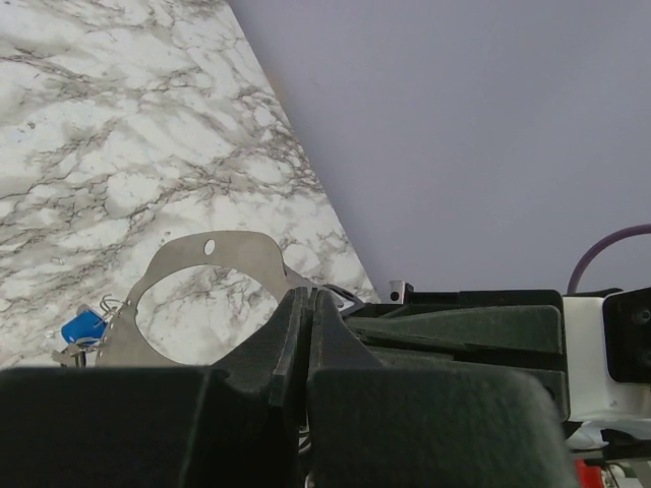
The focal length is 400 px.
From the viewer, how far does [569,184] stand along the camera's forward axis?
0.61 meters

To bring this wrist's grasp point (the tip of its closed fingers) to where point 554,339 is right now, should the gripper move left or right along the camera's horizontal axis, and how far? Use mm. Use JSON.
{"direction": "right", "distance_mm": 108}

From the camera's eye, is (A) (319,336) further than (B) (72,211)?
No

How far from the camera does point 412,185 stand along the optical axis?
0.73m

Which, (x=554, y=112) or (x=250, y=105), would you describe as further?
(x=250, y=105)

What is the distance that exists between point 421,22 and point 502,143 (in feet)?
0.78

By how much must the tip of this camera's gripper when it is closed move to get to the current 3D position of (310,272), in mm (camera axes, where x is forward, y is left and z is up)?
(496, 23, -20)

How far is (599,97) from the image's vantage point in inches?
22.17

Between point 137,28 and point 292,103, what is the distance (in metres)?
0.31

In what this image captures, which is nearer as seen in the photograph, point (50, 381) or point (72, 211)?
point (50, 381)

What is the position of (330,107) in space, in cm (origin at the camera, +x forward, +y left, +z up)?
(76.1, -0.2, 27.1)

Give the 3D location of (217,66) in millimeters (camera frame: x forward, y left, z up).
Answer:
(666, 188, 307)

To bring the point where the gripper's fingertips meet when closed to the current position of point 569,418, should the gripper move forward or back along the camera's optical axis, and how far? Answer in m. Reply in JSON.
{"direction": "forward", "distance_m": 0.025}

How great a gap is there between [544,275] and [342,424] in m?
0.73

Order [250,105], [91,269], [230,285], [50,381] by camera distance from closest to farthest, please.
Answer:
1. [50,381]
2. [91,269]
3. [230,285]
4. [250,105]

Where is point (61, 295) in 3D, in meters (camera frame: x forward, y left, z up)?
(0.356, 0.241, -0.042)

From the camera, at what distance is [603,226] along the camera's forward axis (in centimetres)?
60.4

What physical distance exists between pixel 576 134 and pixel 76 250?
66.9 cm

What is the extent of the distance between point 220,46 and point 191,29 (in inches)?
2.19

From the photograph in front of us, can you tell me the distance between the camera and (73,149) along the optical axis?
41.7 centimetres

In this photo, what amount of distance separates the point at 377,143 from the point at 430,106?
0.11 m

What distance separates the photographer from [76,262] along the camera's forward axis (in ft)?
1.24

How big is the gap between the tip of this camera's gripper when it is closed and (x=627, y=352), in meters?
0.14

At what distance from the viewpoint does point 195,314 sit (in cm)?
45.4

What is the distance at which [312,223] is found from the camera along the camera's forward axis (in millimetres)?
704

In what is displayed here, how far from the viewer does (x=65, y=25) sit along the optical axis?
0.47m

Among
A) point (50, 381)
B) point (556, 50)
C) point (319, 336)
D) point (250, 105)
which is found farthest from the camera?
point (250, 105)
